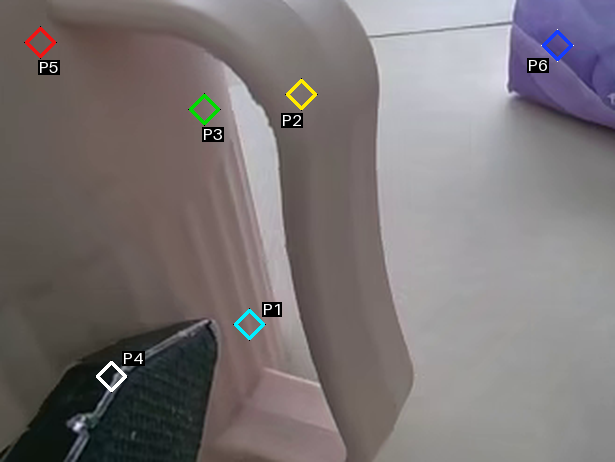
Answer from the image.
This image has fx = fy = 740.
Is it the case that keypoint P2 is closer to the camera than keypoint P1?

yes

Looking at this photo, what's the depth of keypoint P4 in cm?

Approximately 8cm.

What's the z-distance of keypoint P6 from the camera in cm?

It's about 22cm away.

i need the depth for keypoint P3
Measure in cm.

Keypoint P3 sits about 10cm away.

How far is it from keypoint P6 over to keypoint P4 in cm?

Close to 19cm.

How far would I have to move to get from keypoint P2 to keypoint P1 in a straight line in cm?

Estimated: 5cm.

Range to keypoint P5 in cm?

8cm.

